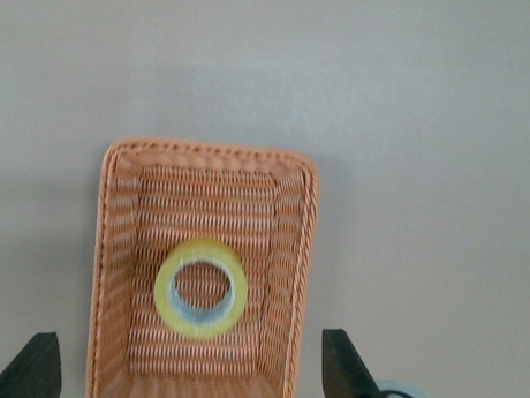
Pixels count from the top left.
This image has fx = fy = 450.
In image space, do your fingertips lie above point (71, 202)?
no
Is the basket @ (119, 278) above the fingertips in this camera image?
yes
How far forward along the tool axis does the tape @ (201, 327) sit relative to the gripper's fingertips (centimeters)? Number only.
35.0
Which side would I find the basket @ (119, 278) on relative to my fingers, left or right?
left
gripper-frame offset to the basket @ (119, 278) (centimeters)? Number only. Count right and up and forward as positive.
(-10.6, -10.3, 35.5)
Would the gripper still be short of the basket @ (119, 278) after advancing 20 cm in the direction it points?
yes
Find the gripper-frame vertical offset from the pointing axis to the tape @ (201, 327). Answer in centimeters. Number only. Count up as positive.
-16.1
